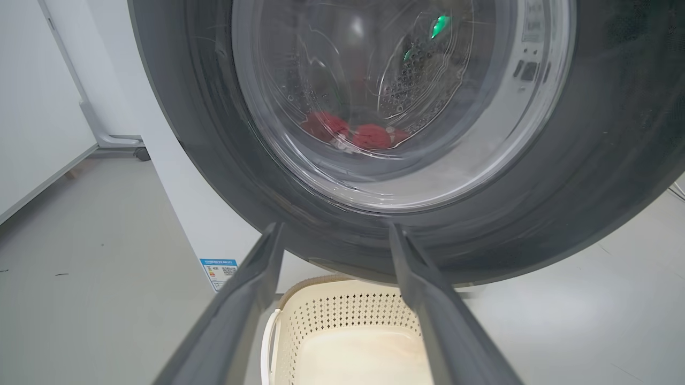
Question: camera-to-point at (386,160) minus camera-to-point at (296,16), in millimetres?
Answer: 73 mm.

Question: What's the depth of the point at (81,126) in this frame, in millimetres?
Answer: 811 mm.

Question: How far is the point at (68,189) from where the picture was taken, in millimetres?
Answer: 772 mm.

Question: Along the viewing direction, how far away is the point at (535,299), in millimetres?
Answer: 515 mm.

Question: does the camera sit more than 900 mm from the point at (302,321)
Yes or no?
Answer: No.

Question: Compute the depth of the point at (202,250) in camera coordinates. Use millimetres.
Answer: 413 mm.

Question: Measure how far the point at (296,16) and the point at (302,321) are from each other. Use millimetres.
Answer: 417 mm.

